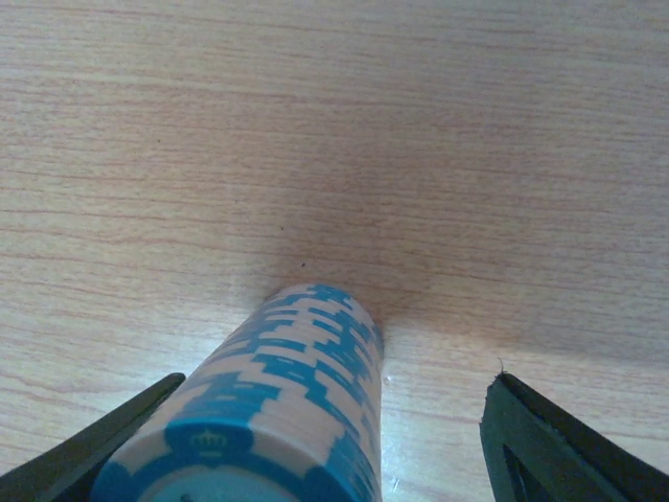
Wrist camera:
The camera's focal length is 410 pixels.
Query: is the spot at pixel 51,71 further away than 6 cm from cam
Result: Yes.
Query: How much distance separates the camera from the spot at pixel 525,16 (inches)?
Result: ~3.8 in.
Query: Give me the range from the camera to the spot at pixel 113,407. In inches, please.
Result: ~5.2 in.
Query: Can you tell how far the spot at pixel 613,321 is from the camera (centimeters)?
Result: ~10.6 cm.
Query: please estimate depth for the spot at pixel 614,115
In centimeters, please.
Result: ~9.7 cm.
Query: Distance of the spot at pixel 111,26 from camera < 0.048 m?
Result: No.
